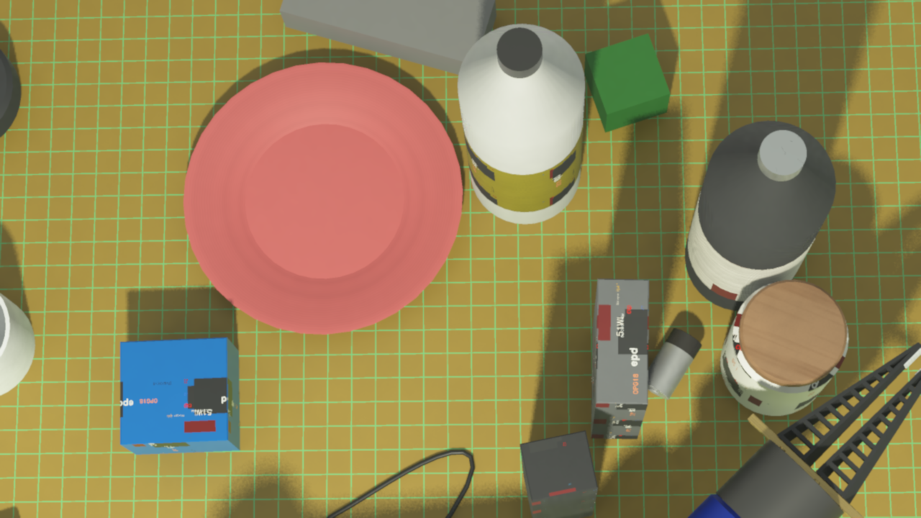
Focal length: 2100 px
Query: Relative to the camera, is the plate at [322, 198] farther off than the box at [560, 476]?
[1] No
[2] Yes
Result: 2
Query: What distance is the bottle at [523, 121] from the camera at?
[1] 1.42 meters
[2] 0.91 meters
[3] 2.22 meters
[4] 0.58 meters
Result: 1
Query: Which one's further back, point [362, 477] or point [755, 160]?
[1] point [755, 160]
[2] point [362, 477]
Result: 2
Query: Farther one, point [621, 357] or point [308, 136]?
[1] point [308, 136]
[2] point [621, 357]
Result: 1
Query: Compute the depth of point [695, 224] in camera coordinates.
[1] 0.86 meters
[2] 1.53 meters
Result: 2
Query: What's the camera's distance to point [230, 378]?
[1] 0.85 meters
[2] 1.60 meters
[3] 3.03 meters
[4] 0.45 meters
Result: 2
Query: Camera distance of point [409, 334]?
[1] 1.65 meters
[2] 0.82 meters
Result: 1
